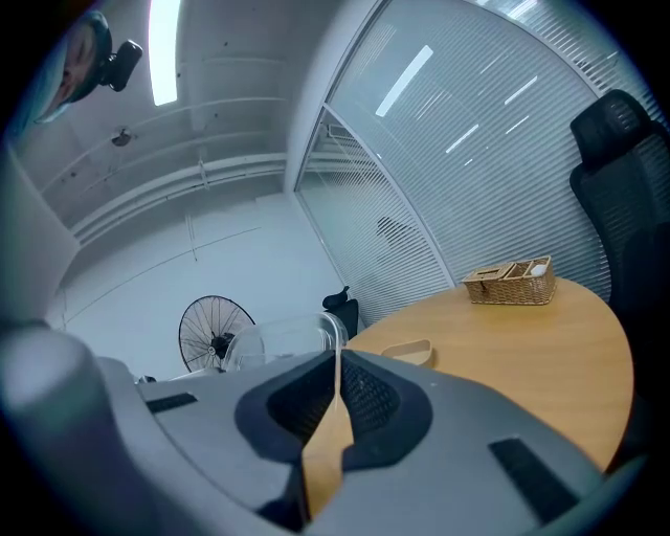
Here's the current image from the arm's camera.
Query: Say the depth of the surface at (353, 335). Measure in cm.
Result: About 123.1 centimeters
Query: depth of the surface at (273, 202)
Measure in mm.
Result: About 2123 millimeters
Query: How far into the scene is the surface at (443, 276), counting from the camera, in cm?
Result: About 84.5 centimeters
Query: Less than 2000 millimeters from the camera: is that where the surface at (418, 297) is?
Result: Yes
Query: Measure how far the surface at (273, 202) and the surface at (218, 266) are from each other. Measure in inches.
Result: About 46.2 inches
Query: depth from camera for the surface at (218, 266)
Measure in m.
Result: About 1.611 meters
